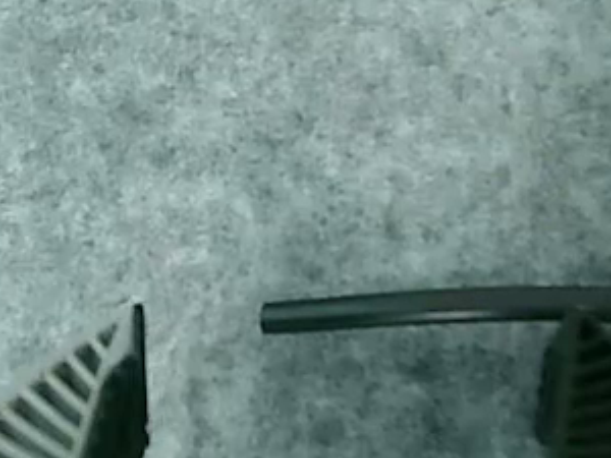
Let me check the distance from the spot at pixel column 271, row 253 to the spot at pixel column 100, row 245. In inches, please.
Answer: The distance is about 1.2 in.
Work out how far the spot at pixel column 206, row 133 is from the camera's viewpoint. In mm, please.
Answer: Looks like 164 mm.
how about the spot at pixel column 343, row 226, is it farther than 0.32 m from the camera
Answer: nope
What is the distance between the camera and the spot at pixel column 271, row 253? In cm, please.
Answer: Close to 15.8 cm.
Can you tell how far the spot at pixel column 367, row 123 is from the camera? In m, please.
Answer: Looks like 0.160 m.
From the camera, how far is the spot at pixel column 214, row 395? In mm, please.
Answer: 154 mm.
